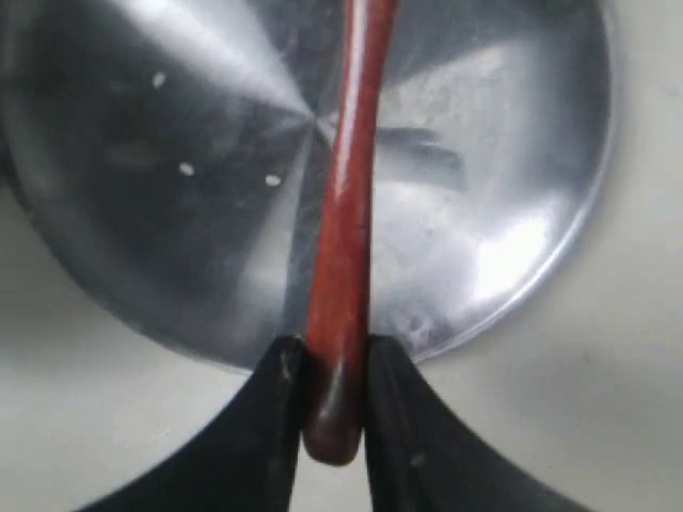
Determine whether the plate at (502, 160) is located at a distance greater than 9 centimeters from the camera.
Yes.
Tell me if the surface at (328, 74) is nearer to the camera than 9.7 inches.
Yes.
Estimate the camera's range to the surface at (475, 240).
About 19.9 centimeters.
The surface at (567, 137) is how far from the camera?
About 18.5 centimeters.
